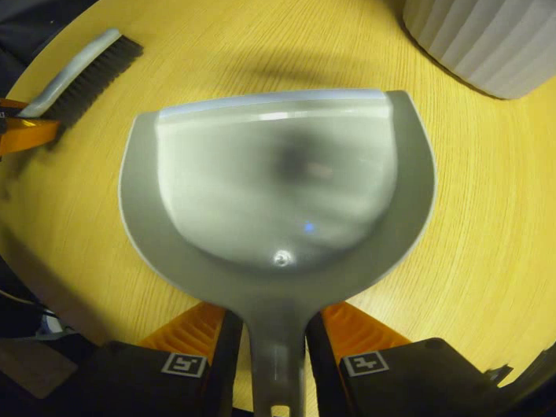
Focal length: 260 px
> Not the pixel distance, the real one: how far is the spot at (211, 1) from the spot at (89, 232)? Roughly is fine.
About 335 millimetres.
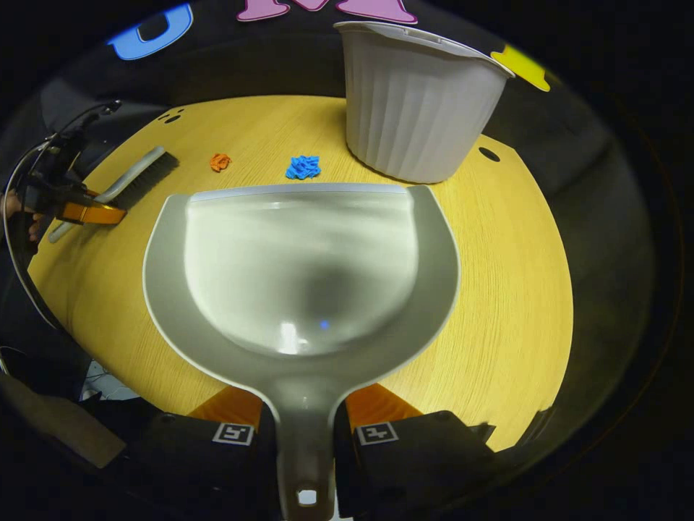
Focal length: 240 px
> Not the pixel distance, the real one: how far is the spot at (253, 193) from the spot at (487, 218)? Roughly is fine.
About 325 millimetres.
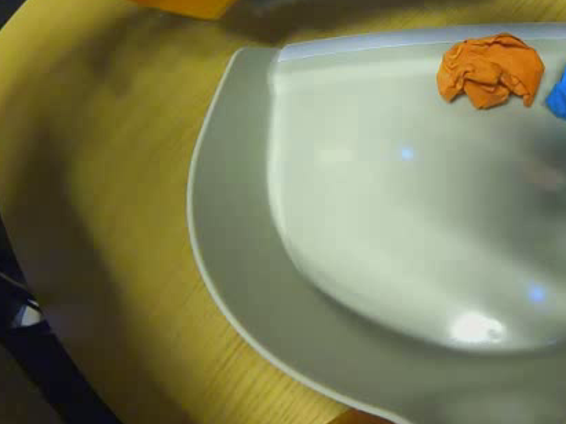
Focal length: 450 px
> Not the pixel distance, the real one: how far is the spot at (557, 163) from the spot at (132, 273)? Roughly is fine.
About 217 millimetres.
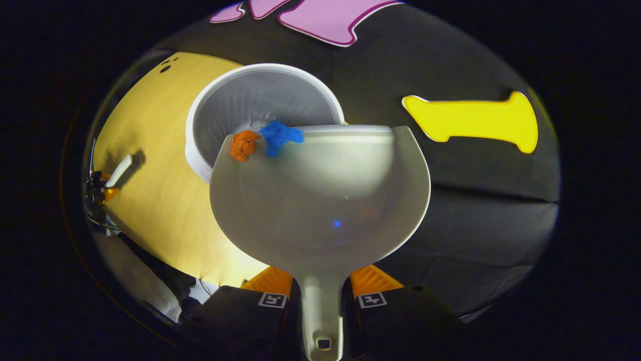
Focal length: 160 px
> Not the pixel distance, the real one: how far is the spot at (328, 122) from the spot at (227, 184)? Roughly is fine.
About 196 millimetres.
